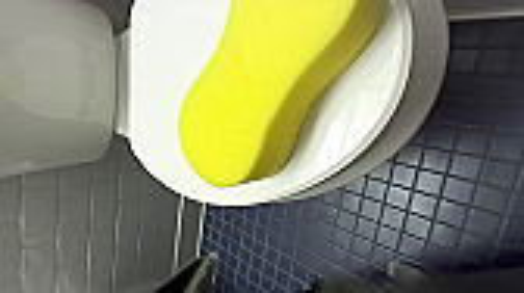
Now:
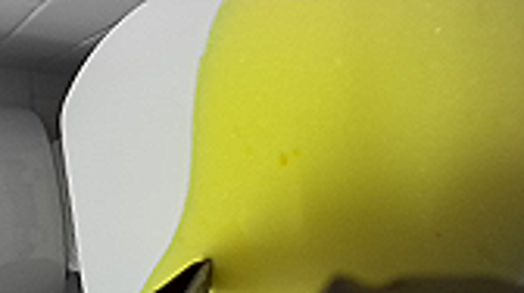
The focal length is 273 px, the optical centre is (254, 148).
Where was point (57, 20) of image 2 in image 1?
out of view
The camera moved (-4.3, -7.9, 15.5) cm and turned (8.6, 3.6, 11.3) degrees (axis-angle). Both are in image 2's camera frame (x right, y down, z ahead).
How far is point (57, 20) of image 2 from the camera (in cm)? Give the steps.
In image 1: out of view, so can't triangulate
Depth by eye: about 34.2 cm
